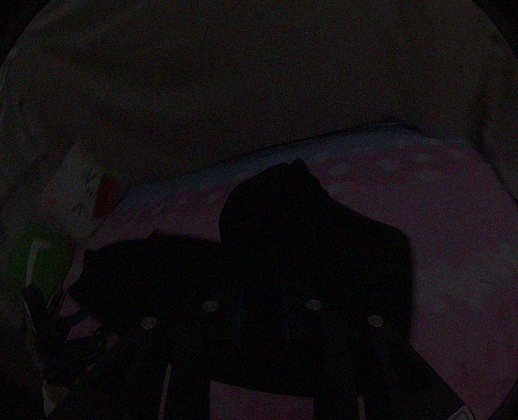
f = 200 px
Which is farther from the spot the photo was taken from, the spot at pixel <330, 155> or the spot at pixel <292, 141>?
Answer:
The spot at pixel <292, 141>
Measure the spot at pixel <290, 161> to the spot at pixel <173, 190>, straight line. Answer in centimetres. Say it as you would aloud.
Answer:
Thirty-six centimetres
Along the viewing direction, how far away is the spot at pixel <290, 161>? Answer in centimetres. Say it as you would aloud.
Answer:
Forty-six centimetres
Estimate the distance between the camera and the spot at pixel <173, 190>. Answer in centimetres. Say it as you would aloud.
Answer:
Fifty-eight centimetres
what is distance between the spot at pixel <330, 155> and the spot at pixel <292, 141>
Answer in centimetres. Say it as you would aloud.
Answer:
Thirteen centimetres
